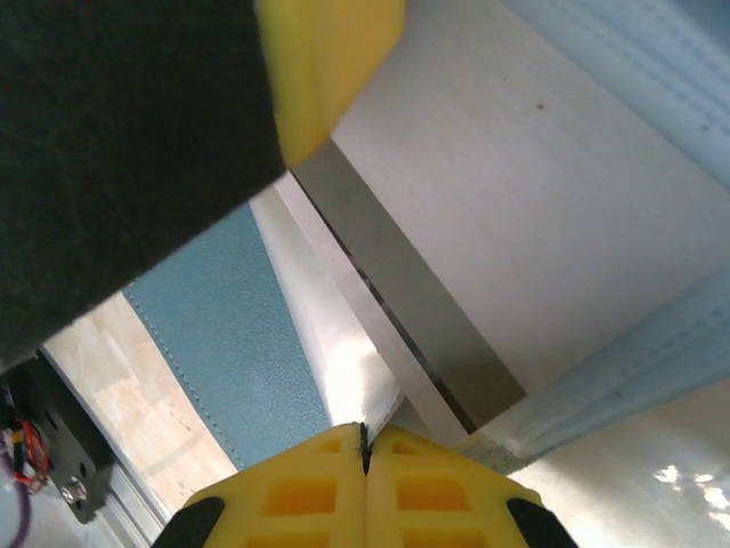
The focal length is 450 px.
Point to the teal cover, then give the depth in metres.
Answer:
[218,332], 0.148 metres

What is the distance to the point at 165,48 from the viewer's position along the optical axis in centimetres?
3.6

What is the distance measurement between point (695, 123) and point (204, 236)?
0.409 ft

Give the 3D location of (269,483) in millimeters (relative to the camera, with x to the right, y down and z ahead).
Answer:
(-15, 31, 68)

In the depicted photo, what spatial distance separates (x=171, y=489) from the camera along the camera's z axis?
202 millimetres

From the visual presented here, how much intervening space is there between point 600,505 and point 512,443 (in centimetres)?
2.0

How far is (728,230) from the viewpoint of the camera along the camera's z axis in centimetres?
6.8

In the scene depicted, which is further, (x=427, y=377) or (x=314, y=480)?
(x=427, y=377)

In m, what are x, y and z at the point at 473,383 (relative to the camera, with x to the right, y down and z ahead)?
(0.024, 0.023, 0.100)

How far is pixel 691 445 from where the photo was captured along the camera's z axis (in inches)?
3.07

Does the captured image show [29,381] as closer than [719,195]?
No

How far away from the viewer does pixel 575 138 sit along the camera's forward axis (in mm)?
77

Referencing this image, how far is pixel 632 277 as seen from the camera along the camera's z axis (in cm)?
7.7

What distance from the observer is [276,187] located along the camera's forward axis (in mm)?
117

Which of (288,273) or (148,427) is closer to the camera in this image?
(288,273)

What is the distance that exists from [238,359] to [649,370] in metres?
0.113

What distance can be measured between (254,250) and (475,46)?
78 mm

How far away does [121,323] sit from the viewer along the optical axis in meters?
0.189
